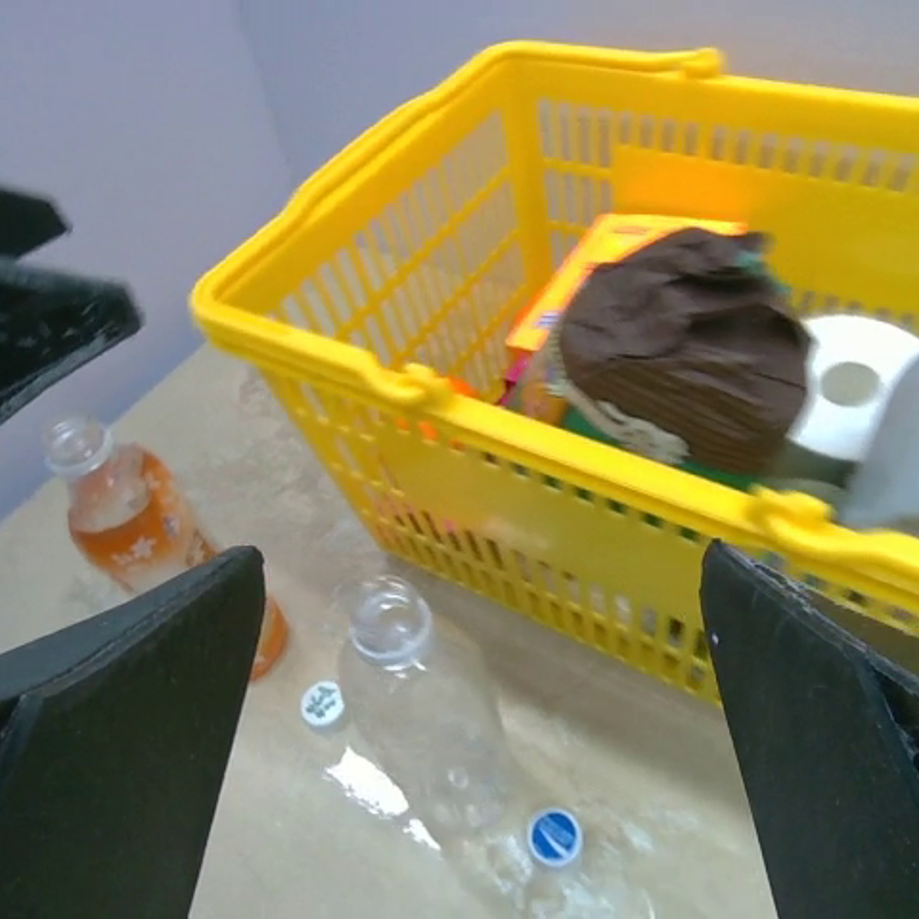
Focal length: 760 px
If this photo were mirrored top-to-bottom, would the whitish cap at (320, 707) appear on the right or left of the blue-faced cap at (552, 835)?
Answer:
Left.
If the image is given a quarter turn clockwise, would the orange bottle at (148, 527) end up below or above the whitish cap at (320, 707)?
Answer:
Above.
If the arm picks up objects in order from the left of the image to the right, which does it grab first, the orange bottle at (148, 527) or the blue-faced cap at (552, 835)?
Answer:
The orange bottle.
